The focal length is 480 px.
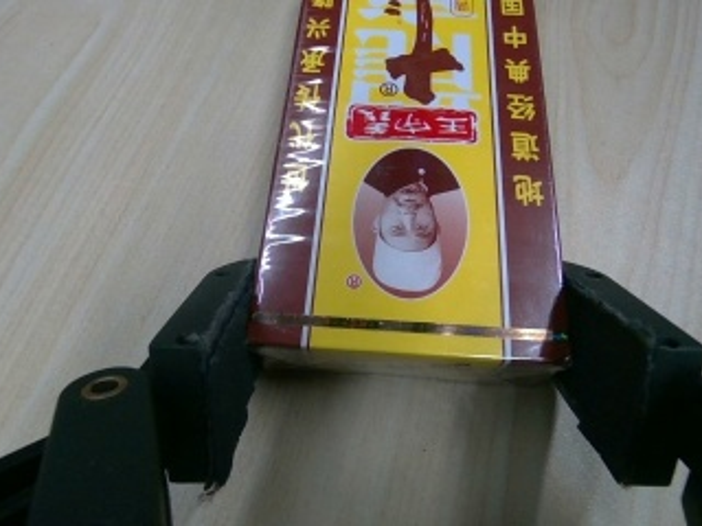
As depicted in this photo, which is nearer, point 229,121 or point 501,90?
point 501,90

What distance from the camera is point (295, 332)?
7.7cm

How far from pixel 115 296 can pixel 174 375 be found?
6.1cm

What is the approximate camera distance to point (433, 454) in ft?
0.330

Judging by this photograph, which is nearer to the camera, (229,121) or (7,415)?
(7,415)

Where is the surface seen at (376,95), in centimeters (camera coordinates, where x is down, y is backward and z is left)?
(-3.3, -9.3, -0.5)

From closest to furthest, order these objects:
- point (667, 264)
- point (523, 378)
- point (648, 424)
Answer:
point (648, 424) < point (523, 378) < point (667, 264)

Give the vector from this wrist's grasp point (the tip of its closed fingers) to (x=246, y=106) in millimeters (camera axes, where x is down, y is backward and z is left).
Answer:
(-53, -25, 42)

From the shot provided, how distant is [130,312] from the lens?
11.5 cm

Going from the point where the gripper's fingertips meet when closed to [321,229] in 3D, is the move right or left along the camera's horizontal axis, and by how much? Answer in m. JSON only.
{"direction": "left", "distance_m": 0.017}

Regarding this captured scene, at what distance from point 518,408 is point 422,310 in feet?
0.145

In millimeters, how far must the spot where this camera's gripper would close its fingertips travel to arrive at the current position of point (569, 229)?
47

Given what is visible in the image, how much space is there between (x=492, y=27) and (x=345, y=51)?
32mm

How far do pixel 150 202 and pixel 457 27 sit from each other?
8.7 cm

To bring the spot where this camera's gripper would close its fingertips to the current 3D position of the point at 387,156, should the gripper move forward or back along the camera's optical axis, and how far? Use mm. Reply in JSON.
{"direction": "back", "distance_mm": 26}

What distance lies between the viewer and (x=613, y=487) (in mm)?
97

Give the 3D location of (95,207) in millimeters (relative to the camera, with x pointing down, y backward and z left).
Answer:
(-15, -127, 67)

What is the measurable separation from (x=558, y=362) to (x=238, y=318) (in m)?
0.051

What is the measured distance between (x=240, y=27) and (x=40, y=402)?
4.72 inches

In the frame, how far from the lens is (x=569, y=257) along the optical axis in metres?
0.117

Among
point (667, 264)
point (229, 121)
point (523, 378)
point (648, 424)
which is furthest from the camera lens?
point (229, 121)

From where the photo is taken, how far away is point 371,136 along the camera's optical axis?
0.090m

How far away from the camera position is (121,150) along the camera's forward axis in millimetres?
134

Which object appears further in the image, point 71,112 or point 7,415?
point 71,112

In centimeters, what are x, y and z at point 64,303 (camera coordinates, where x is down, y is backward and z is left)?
(1.0, -11.6, 6.9)

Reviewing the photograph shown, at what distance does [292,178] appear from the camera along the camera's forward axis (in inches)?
3.44

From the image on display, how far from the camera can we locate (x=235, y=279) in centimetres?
8.2
